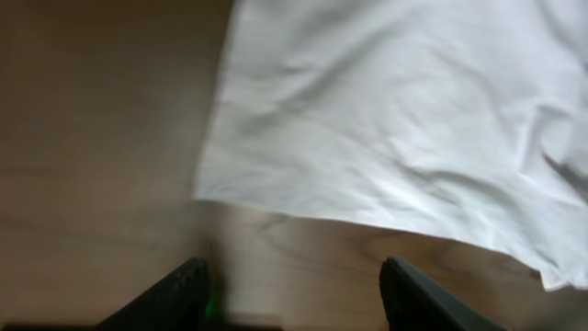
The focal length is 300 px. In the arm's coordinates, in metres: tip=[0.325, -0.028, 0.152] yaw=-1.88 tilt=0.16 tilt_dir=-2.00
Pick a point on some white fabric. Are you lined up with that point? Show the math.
White fabric: pixel (399, 102)
Where the gripper would land: (262, 115)
Gap right in the image: about 0.114 m
Gap up in the image: about 0.008 m
Image right, in the arm's axes = (cos(yaw), sin(yaw)) = (cos(-1.88), sin(-1.88)) = (-0.304, -0.953)
Image up, in the arm's axes = (-sin(yaw), cos(yaw)) = (0.953, -0.304)
Move = gap right * image right + gap up * image up = 0.114 * (-0.304, -0.953) + 0.008 * (0.953, -0.304) = (-0.027, -0.111) m
Target = tip + move = (0.325, -0.028) + (-0.027, -0.111) = (0.298, -0.139) m
Length of the move = sqrt((-0.027)^2 + (-0.111)^2) = 0.114 m
Lined up (within 0.02 m)? 0.114 >= 0.02, so no
